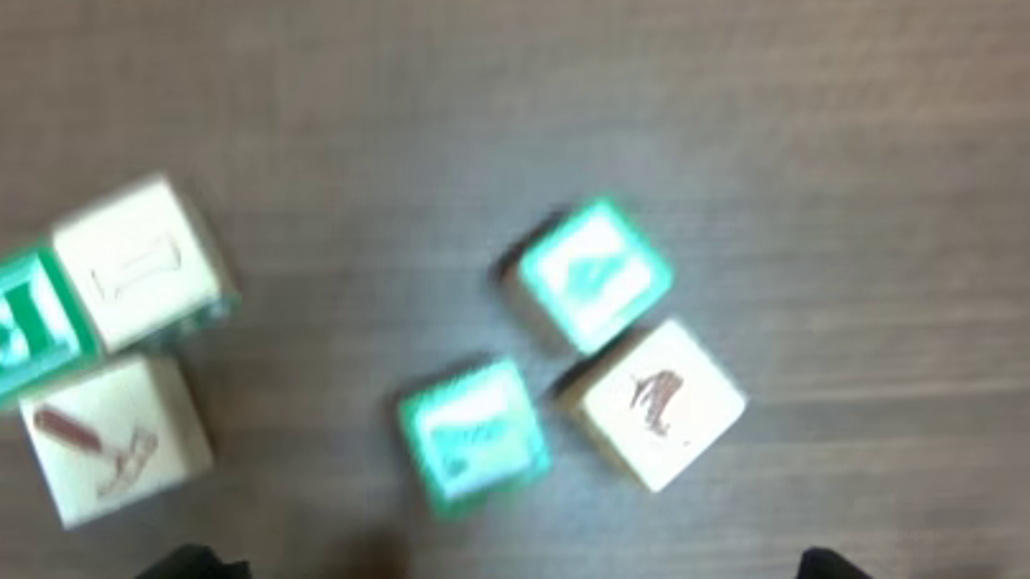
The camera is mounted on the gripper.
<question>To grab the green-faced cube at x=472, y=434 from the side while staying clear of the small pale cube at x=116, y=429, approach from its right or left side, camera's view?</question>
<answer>right</answer>
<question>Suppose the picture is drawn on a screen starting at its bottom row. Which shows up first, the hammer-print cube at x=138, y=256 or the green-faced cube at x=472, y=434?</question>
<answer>the green-faced cube</answer>
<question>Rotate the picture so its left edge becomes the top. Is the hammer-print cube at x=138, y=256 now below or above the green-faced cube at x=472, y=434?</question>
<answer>above</answer>
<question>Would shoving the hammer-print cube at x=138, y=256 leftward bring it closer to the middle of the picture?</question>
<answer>no</answer>
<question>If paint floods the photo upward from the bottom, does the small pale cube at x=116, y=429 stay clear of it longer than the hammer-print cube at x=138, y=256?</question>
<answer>no</answer>
